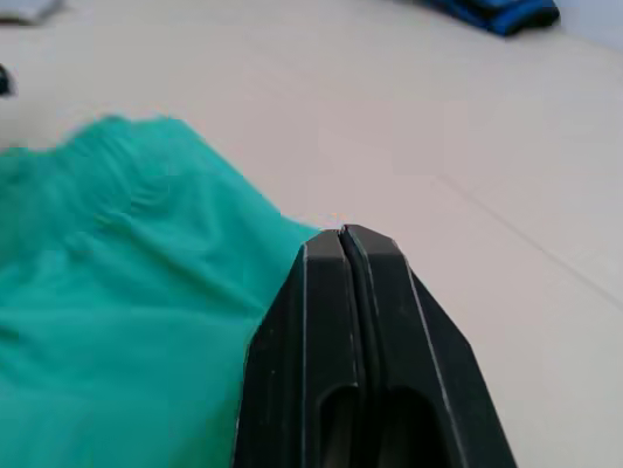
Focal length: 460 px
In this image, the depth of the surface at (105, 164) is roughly 0.199 meters.
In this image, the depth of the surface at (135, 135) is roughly 0.207 meters.
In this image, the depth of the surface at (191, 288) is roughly 0.162 meters.
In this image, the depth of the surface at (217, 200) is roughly 0.178 meters.
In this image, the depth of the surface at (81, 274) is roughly 0.176 meters.
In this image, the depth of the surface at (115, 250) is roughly 0.180 meters.
